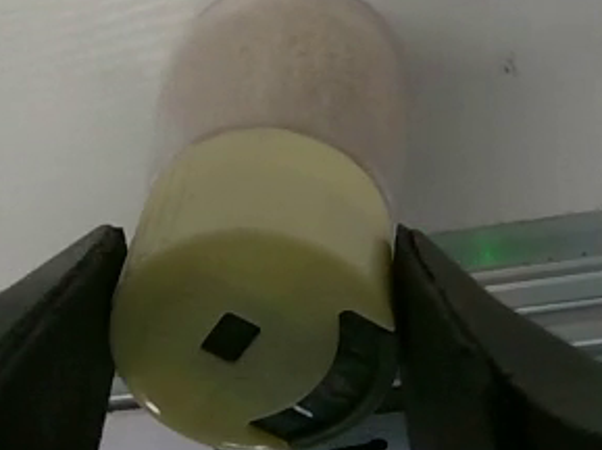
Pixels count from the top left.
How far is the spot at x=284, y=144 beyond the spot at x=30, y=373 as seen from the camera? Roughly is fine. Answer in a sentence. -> Taking the spot at x=30, y=373 as the reference, the spot at x=284, y=144 is farther away by 41 mm.
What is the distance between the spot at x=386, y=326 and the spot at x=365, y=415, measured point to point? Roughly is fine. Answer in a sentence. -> The segment joining the spot at x=386, y=326 and the spot at x=365, y=415 has a length of 18 mm.
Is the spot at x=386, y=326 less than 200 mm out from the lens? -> yep
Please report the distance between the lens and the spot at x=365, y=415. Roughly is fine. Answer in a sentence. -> The distance between the lens and the spot at x=365, y=415 is 136 mm.
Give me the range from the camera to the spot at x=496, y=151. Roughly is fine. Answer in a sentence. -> Measured from the camera, the spot at x=496, y=151 is 230 mm away.
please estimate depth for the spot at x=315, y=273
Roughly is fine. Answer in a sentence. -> From the viewpoint of this photo, the spot at x=315, y=273 is 124 mm away.
